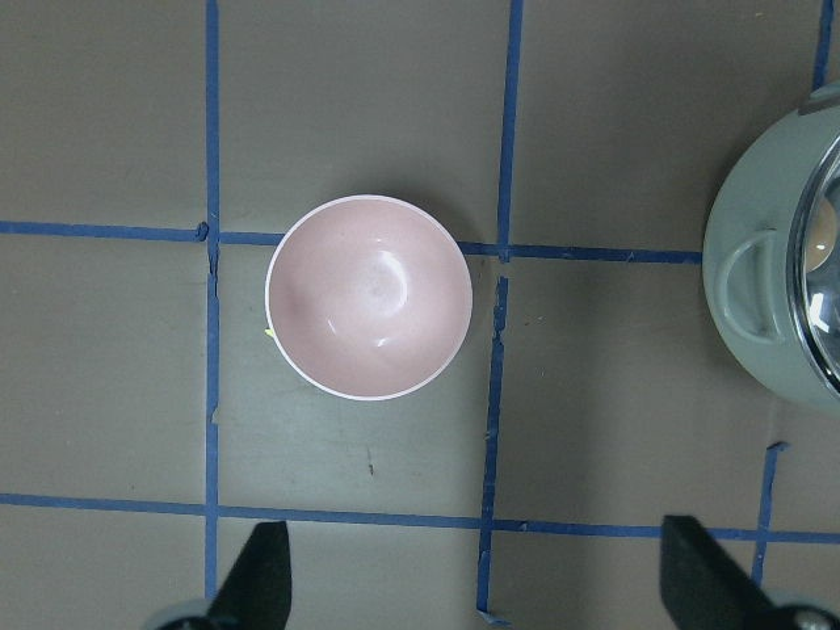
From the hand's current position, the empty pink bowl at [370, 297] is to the left.
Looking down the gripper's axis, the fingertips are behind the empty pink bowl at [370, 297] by 34.4 cm.
